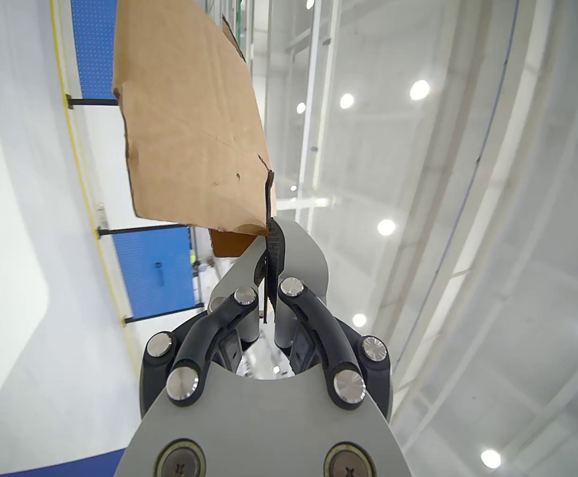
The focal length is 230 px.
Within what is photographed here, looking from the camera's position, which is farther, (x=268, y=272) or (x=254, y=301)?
(x=268, y=272)

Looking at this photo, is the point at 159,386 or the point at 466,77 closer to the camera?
the point at 159,386

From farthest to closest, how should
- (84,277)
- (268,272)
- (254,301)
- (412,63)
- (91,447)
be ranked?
(412,63) > (84,277) > (91,447) > (268,272) > (254,301)

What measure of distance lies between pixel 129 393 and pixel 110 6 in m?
4.288

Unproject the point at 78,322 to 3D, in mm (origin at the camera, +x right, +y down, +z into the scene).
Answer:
(-1874, 759, 1827)

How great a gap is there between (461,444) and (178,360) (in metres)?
5.448

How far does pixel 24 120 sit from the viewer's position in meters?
1.284

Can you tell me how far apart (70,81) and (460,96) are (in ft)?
14.817

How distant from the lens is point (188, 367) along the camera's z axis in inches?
2.35

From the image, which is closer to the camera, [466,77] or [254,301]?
[254,301]

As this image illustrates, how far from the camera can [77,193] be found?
205.1 centimetres

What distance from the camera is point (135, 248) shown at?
8.913 feet

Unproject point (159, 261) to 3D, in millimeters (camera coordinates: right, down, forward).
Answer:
(-1761, 332, 2890)

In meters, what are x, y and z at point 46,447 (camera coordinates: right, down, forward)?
(-1.432, 1.251, 1.095)

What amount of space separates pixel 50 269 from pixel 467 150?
4.697 m

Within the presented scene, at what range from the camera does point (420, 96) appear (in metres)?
3.174

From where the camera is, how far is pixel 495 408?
3044 millimetres

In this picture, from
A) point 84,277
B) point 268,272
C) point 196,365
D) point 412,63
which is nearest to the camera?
point 196,365

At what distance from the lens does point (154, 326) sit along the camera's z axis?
3.289 metres

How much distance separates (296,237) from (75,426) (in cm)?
250.6

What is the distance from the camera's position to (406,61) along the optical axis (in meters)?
3.171

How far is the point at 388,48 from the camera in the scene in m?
3.288

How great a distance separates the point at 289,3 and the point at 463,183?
4.233 metres
